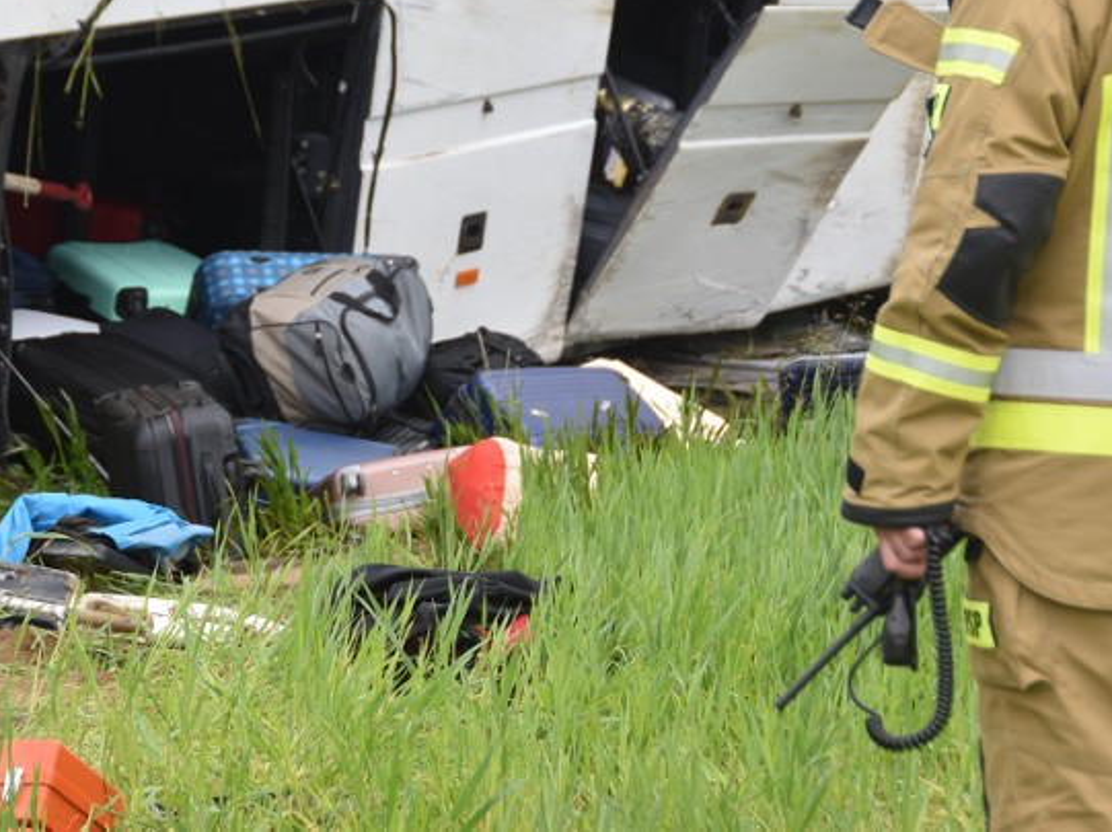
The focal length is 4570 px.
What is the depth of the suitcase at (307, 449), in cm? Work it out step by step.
Opposite edges: (238, 423), (398, 455)
Physical size ≈ 38.2 cm
Size in the image = √((398 − 238)² + (455 − 423)²) = 163 px
Distance from the camera = focal length × physical size ÷ size in the image = 4570 × 38.2 ÷ 163 = 1071.0 cm
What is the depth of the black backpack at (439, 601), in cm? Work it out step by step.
Opposite edges: (336, 588), (538, 600)
Physical size ≈ 32.9 cm
Size in the image = √((538 − 336)² + (600 − 588)²) = 202 px
Distance from the camera = focal length × physical size ÷ size in the image = 4570 × 32.9 ÷ 202 = 744.3 cm
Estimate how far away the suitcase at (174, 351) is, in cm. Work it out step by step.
Opposite edges: (102, 329), (246, 413)
Physical size ≈ 41.0 cm
Size in the image = √((246 − 102)² + (413 − 329)²) = 167 px
Distance from the camera = focal length × physical size ÷ size in the image = 4570 × 41.0 ÷ 167 = 1122.0 cm
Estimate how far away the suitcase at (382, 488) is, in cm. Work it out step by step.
Opposite edges: (323, 481), (463, 451)
Physical size ≈ 31.7 cm
Size in the image = √((463 − 323)² + (481 − 451)²) = 143 px
Distance from the camera = focal length × physical size ÷ size in the image = 4570 × 31.7 ÷ 143 = 1013.1 cm
